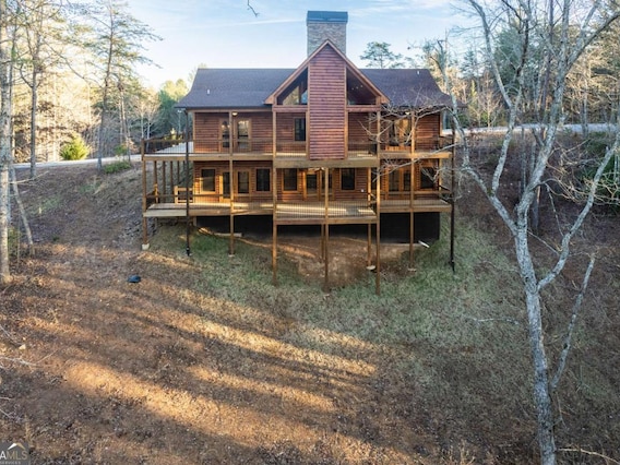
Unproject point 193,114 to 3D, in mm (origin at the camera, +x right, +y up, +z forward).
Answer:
(-4683, 4774, 17531)

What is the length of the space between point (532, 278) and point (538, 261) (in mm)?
9105

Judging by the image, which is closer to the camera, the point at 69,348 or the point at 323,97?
the point at 69,348

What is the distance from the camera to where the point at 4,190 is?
42.5 ft

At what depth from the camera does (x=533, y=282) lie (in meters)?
9.17

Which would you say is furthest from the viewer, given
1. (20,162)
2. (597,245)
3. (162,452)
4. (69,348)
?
(20,162)

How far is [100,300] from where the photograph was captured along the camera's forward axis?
43.5 feet

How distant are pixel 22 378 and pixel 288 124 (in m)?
12.4

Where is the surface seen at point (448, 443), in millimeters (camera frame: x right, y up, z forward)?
(3223, -4927, 10148)

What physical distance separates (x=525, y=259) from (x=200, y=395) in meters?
8.17

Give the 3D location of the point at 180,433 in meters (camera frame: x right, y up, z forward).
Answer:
(-2.86, -4.45, 9.62)

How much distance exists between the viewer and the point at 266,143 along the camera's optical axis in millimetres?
18016

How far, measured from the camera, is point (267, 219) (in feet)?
58.8

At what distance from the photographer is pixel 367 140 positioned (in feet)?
59.1

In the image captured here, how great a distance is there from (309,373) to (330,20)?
1543 cm

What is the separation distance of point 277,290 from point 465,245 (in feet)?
27.0

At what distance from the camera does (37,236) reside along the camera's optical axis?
667 inches

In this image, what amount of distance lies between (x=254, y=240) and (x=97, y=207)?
763 centimetres

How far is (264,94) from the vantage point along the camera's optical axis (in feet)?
58.1

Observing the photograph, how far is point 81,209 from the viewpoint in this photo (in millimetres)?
19313

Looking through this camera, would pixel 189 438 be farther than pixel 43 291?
No

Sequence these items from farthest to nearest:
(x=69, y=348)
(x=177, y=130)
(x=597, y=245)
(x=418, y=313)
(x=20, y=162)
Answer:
(x=177, y=130), (x=20, y=162), (x=597, y=245), (x=418, y=313), (x=69, y=348)

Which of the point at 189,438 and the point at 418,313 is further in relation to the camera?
the point at 418,313
